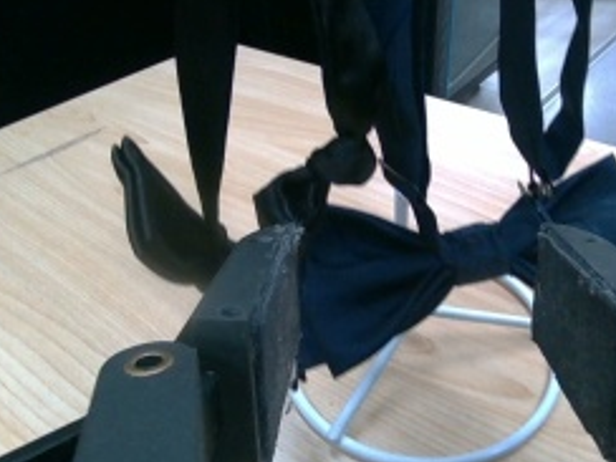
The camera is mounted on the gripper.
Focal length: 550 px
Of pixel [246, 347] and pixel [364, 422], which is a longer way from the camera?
pixel [364, 422]
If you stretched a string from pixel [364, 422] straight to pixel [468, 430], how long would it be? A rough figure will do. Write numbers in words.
four centimetres
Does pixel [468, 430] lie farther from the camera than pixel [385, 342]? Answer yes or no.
yes
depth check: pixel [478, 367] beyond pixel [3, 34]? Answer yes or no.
no
